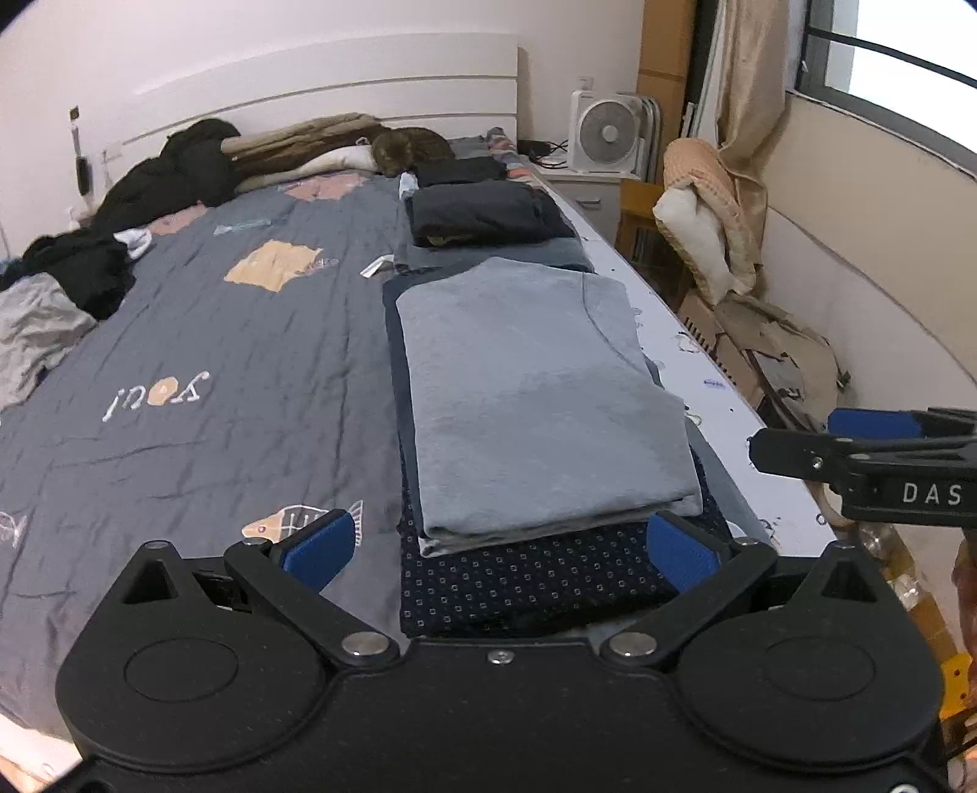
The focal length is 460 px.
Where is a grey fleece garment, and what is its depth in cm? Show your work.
Location: (544, 425)
Endpoints: (413, 414), (650, 377)
Size in pixels = sqrt((650 - 413)**2 + (414 - 377)**2) = 240 px
Real size ~ 19.5 cm
Depth = focal length * real size / size in pixels = 460 * 19.5 / 240 = 37.4 cm
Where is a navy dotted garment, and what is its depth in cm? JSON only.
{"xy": [548, 585], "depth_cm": 30.4}
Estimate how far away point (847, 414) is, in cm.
18.3
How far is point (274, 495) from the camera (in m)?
0.425
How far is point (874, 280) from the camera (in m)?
0.784
